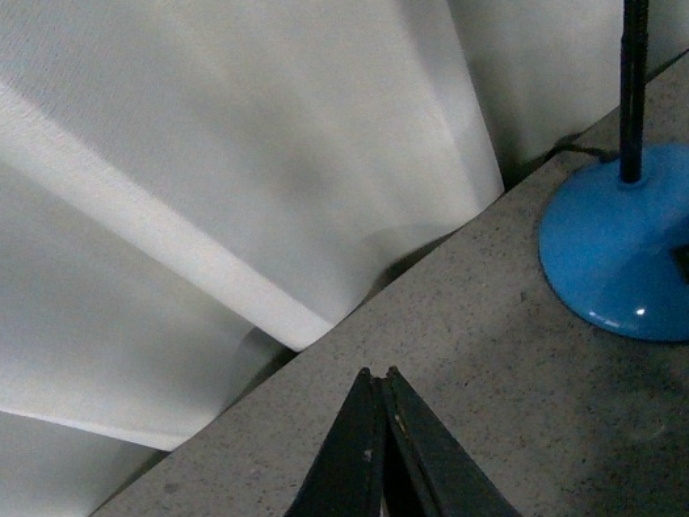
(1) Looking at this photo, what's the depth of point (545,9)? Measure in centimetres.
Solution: 33.3 centimetres
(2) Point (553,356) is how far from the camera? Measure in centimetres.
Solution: 33.9 centimetres
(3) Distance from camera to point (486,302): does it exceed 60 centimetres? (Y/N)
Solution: N
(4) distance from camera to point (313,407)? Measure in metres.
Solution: 0.391 metres
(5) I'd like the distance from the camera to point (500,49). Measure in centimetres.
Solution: 36.3 centimetres
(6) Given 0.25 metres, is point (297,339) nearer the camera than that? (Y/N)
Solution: N
